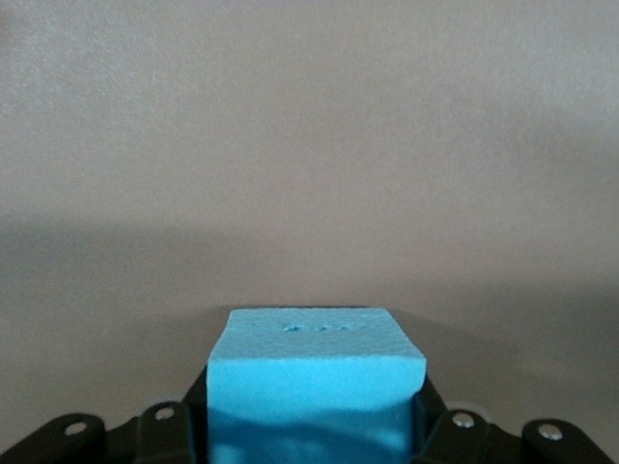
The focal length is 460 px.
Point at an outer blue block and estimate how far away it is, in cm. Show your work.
Pixel: (312, 386)
Opposite edges: (208, 400), (410, 400)
Span in the image = 410 - 208 = 202 px
True span ≈ 5.3 cm
Depth = focal length * true span / span in the image = 460 * 5.3 / 202 = 12.1 cm
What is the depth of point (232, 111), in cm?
17.9
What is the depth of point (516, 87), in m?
0.183
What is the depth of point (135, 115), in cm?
17.7
